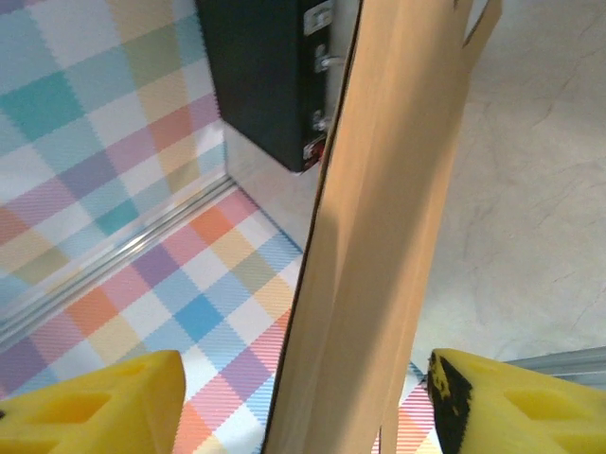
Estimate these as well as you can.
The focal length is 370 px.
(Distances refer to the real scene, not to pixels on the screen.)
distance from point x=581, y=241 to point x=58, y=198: 768 mm
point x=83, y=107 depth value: 557 mm
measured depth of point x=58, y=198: 654 mm
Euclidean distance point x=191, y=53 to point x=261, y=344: 640 mm
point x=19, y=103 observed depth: 484 mm
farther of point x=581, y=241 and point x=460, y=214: point x=460, y=214
